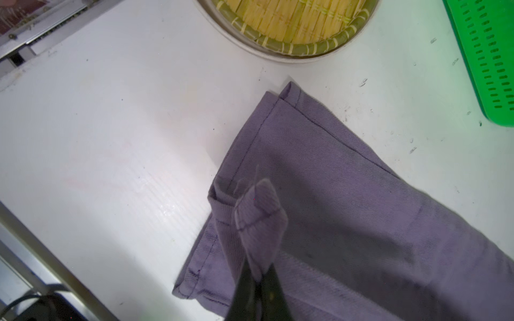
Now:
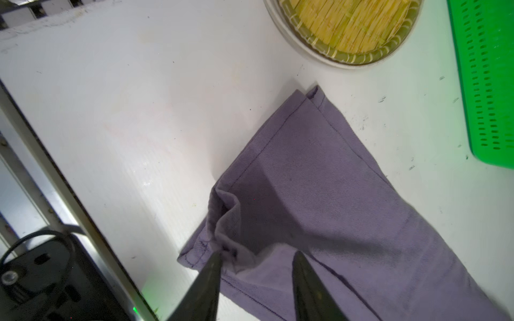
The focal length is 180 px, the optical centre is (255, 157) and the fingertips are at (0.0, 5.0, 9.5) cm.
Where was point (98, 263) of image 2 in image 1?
[87, 316]
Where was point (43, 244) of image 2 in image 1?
[29, 308]
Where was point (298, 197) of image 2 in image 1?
[293, 206]
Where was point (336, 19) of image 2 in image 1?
[289, 9]
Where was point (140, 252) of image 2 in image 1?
[127, 298]
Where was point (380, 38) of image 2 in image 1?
[344, 17]
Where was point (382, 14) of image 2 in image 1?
out of view
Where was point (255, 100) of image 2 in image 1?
[217, 118]
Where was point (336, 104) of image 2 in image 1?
[316, 97]
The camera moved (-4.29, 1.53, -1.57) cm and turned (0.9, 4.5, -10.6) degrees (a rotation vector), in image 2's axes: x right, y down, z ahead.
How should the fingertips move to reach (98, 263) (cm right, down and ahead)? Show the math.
In image 1: (87, 316)
Lens distortion: small
Without the rotation = (87, 316) rotated by (-0.9, -4.5, 10.6) degrees = (25, 297)
Shift in x = 25 − 98 = -73 px
Pixels from centre = 25 − 255 = -230 px
Depth = (focal length × move right − pixels from centre × move ahead) ÷ shift = (180 × (-4.29) − (-230) × (-1.57)) ÷ (-73) = (-772.2 − 361.1) ÷ (-73) = -1133.3 ÷ (-73) = 15.5 cm
Right of the camera ≈ -13.6 cm
Down from the camera ≈ 8.6 cm
From the fingertips = (right, down, depth) − fingertips = (-13.6, 8.6, 15.5) − (0.0, 5.0, 9.5) = (-13.6, 3.6, 6.0) cm
If I closed now, would that point be between the fingertips? no
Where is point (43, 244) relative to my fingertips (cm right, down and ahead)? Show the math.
In image 1: (29, 308)
Lens distortion: small
Without the rotation = (29, 308) rotated by (-0.9, -4.5, 10.6) degrees = (-44, 280)
Shift in x = -44 − 43 = -87 px
Pixels from centre = -44 − 255 = -299 px
Depth = (focal length × move right − pixels from centre × move ahead) ÷ shift = (180 × (-4.29) − (-299) × (-1.57)) ÷ (-87) = (-772.2 − 469.43) ÷ (-87) = -1241.63 ÷ (-87) = 14.3 cm
Right of the camera ≈ -16.9 cm
Down from the camera ≈ 6.5 cm
From the fingertips = (right, down, depth) − fingertips = (-16.9, 6.5, 14.3) − (0.0, 5.0, 9.5) = (-16.9, 1.5, 4.8) cm
If I closed now, would that point be between the fingertips? no
